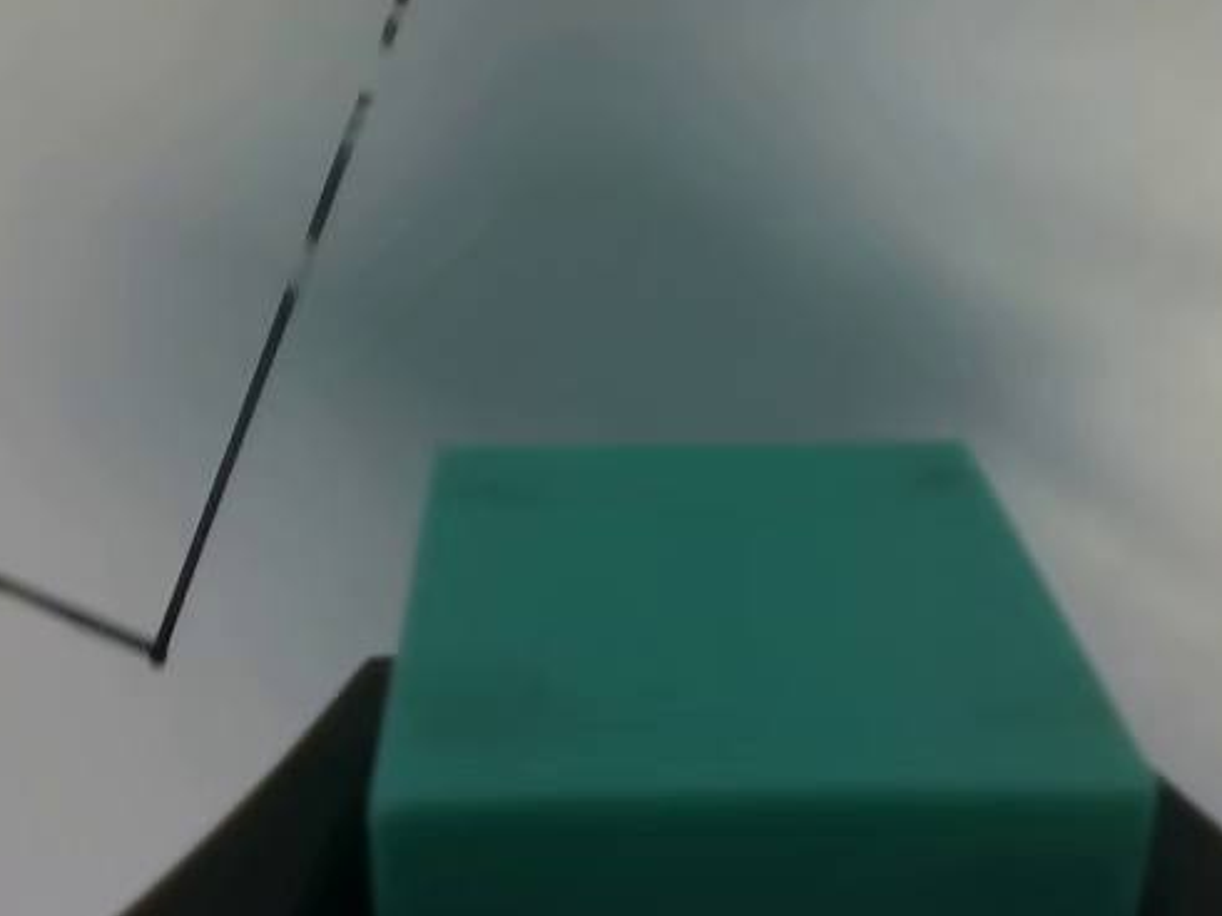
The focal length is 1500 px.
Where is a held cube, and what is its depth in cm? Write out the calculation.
Pixel: (732, 688)
Edge pixels: (391, 689), (1101, 689)
Apparent size = 1101 - 391 = 710 px
Real size ≈ 5.1 cm
Distance from the camera = focal length * real size / apparent size = 1500 * 5.1 / 710 = 10.8 cm
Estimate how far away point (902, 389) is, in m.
0.232
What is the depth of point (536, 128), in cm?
23.3
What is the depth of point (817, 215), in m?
0.229
